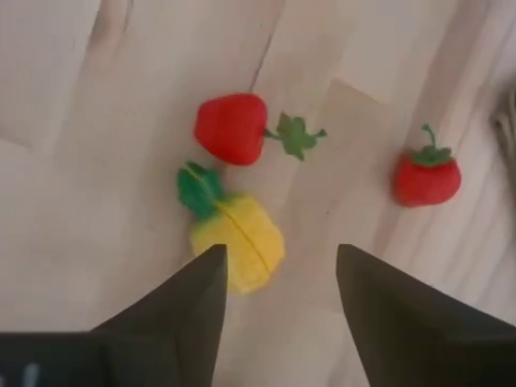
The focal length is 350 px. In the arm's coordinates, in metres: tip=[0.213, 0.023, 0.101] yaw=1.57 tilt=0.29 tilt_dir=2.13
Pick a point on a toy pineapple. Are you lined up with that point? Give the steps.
Toy pineapple: pixel (233, 225)
Where the gripper would land: (232, 196)
Gap right in the image ≈ -0.002 m
Gap up in the image ≈ -0.013 m
Image right, in the arm's axes = (cos(yaw), sin(yaw)) = (cos(1.57), sin(1.57)) = (0.001, 1.000)
Image up, in the arm's axes = (-sin(yaw), cos(yaw)) = (-1.000, 0.001)
Move = gap right × image right + gap up × image up = -0.002 × (0.001, 1.000) + (-0.013) × (-1.000, 0.001) = (0.013, -0.002) m
Goal = tip + move = (0.213, 0.023) + (0.013, -0.002) = (0.226, 0.021) m
Length of the move = √(0.013² + (-0.002)²) = 0.013 m
Lined up (within 0.02 m)? 0.013 < 0.02, so yes
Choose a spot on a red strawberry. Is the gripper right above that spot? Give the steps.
Red strawberry: pixel (427, 178)
Where the gripper would land: (232, 196)
Gap right in the image ≈ 0.126 m
Gap up in the image ≈ 0.006 m
Image right, in the arm's axes = (cos(yaw), sin(yaw)) = (cos(1.57), sin(1.57)) = (0.001, 1.000)
Image up, in the arm's axes = (-sin(yaw), cos(yaw)) = (-1.000, 0.001)
Move = gap right × image right + gap up × image up = 0.126 × (0.001, 1.000) + 0.006 × (-1.000, 0.001) = (-0.006, 0.126) m
Goal = tip + move = (0.213, 0.023) + (-0.006, 0.126) = (0.207, 0.149) m
Length of the move = √((-0.006)² + 0.126²) = 0.126 m
Lined up (within 0.02 m)? 0.126 ≥ 0.02, so no
